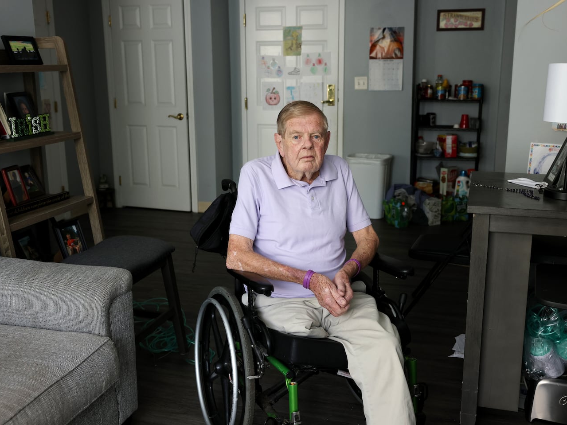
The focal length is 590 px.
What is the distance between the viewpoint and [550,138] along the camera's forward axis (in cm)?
307

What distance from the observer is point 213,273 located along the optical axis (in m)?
4.01

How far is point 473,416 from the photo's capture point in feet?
7.44

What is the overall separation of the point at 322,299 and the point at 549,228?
847 millimetres

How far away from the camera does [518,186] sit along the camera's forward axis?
245 cm

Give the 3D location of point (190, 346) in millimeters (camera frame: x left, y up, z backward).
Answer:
(469, -678, -2984)

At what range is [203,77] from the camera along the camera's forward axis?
218 inches

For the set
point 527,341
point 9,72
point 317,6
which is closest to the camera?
point 527,341

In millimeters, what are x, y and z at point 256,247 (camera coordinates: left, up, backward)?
(102, -130, -2180)

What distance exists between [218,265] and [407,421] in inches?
100

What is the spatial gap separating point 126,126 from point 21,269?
3.94 metres

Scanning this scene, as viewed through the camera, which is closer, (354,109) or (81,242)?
(81,242)

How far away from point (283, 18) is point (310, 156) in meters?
3.92

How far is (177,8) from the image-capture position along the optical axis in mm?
5464

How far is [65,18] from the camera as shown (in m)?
5.50

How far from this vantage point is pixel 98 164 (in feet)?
20.1

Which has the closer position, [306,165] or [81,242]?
[306,165]

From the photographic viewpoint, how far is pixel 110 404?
2121 millimetres

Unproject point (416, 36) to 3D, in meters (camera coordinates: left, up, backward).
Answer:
(-1.27, 1.69, -5.62)

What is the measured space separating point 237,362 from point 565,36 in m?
2.28

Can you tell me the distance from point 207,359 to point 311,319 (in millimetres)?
533

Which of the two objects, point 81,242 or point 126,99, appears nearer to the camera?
point 81,242

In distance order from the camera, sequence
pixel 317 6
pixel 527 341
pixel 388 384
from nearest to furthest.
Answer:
1. pixel 388 384
2. pixel 527 341
3. pixel 317 6
